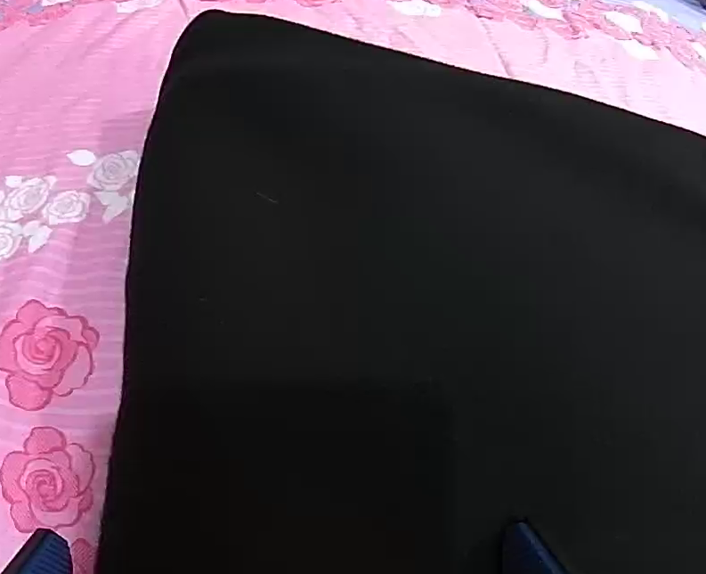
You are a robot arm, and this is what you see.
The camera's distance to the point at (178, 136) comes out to 6 in.
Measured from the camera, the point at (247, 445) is 4 in away.
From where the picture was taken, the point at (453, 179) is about 6 in away.
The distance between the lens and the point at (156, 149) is 6 in.
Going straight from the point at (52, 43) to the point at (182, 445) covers 12 in.
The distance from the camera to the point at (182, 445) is 4 in.
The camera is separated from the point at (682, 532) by 4 in.
